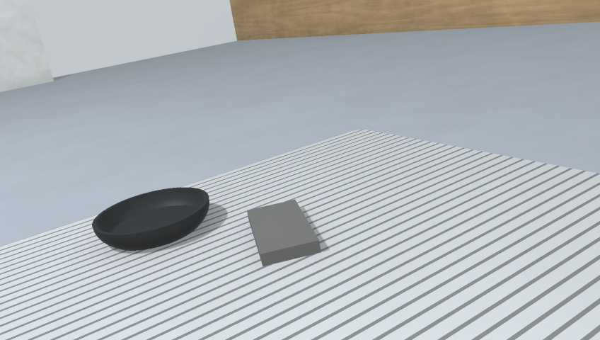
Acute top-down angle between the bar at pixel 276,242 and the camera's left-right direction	78 degrees
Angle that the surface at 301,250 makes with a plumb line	0 degrees
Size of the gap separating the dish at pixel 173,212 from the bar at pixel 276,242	2.4 cm
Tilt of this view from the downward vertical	72 degrees
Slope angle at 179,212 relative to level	0 degrees
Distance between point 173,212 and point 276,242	10.1 cm
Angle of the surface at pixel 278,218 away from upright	90 degrees
